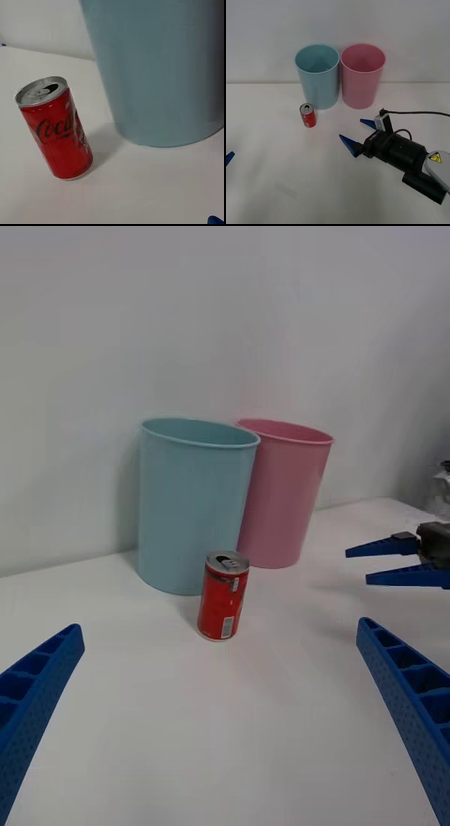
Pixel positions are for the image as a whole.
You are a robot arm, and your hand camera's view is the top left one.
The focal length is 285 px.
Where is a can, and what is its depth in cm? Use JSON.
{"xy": [55, 127], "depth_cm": 27.2}
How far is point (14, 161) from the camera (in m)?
0.369
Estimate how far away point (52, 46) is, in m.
0.650
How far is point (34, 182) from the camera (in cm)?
32.8
